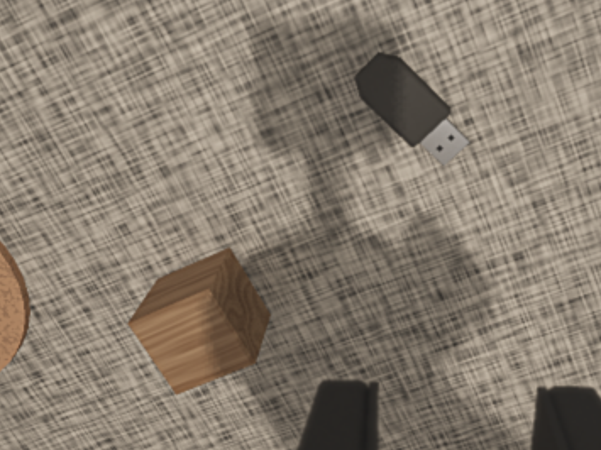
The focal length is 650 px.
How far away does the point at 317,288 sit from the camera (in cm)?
24.9

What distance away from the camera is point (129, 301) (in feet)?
0.858

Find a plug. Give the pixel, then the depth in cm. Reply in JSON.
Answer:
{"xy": [408, 107], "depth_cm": 20.8}

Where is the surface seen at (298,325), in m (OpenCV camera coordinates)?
(0.000, 0.038, 0.257)

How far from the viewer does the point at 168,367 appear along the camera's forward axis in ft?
0.762

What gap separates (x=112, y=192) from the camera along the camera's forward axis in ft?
0.796

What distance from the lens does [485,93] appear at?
210mm

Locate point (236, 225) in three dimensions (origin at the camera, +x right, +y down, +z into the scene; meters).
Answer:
(-0.023, 0.000, 0.242)

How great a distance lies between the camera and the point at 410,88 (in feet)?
0.674

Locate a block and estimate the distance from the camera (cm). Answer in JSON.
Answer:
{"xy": [202, 322], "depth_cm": 22.3}

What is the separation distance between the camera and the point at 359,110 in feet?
0.715

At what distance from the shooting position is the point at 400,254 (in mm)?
239
